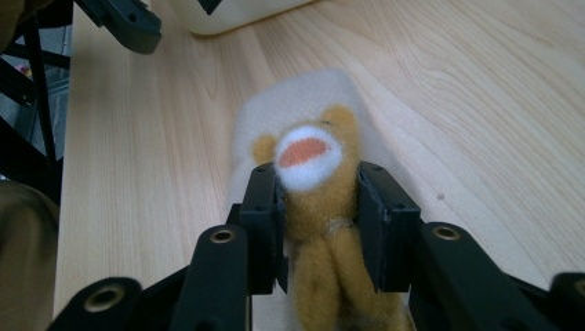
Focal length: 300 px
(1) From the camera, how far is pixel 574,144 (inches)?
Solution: Depth: 6.6 inches.
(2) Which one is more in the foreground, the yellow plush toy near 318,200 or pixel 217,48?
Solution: Should be the yellow plush toy near 318,200.
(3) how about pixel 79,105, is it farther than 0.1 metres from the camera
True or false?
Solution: true
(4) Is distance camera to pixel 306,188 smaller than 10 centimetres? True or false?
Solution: true
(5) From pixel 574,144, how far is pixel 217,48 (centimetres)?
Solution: ~25.5 centimetres
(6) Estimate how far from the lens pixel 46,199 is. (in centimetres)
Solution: I'd say 30.1 centimetres.
